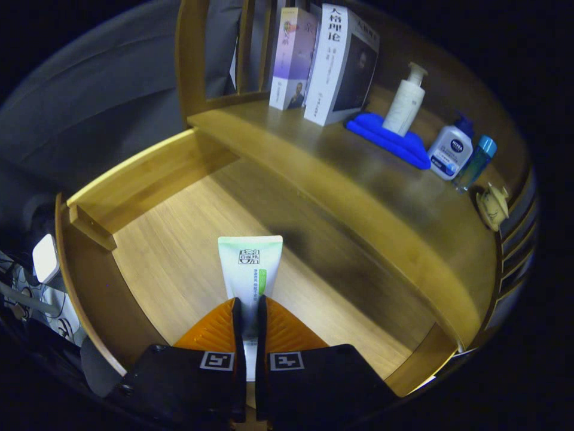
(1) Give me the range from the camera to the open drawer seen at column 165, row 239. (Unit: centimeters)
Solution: 21.2 cm.
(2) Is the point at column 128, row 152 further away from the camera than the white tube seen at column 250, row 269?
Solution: Yes.
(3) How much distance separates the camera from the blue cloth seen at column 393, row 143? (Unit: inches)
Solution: 8.9 in.
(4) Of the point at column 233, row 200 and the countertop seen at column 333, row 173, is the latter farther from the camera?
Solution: No.
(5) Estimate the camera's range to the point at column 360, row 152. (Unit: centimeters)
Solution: 21.7 cm.
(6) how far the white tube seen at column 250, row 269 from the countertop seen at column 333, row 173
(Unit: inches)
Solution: 4.8 in.
